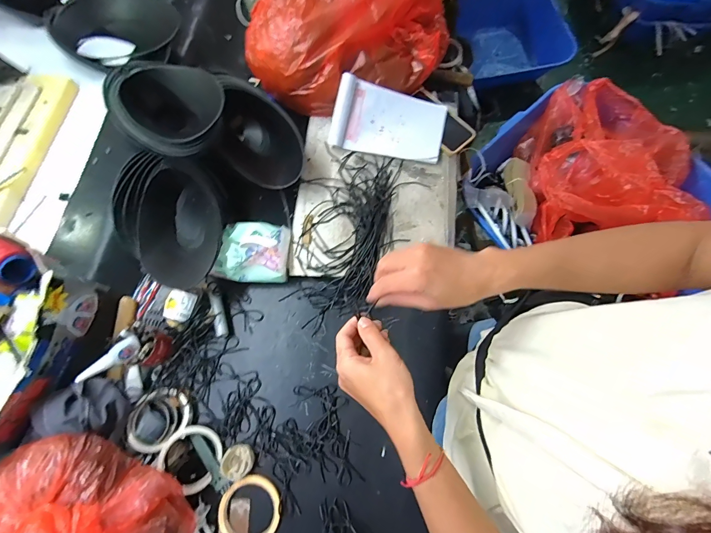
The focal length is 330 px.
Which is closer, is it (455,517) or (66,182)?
(455,517)

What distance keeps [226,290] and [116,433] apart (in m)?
0.271

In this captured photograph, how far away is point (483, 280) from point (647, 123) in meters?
0.809

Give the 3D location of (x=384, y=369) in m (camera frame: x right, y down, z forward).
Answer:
(0.027, 0.096, 0.312)

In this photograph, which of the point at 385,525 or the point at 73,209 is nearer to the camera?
the point at 385,525

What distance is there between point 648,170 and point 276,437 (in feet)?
2.996

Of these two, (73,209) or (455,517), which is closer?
(455,517)

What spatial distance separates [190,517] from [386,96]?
0.797 meters

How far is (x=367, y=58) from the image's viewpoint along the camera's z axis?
0.620m

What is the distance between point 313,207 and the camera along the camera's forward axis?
65.1 cm

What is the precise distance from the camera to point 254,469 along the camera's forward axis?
1.768ft

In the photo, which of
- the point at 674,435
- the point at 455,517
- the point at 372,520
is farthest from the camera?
the point at 372,520

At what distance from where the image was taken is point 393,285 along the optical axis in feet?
1.096

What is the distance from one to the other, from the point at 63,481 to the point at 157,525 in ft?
0.408

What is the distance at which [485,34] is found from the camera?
1.650 metres

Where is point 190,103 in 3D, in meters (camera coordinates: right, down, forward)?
(-0.292, -0.287, 0.589)

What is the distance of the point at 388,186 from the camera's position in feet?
2.164

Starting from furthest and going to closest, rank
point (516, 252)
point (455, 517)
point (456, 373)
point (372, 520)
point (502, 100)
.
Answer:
point (502, 100), point (372, 520), point (456, 373), point (516, 252), point (455, 517)

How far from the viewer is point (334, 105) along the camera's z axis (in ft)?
2.220

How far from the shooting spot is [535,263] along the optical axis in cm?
31.9

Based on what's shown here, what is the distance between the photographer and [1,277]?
439mm

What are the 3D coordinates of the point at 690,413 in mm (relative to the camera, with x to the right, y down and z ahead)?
(168, 74, 167)

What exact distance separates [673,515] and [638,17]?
2.089 meters
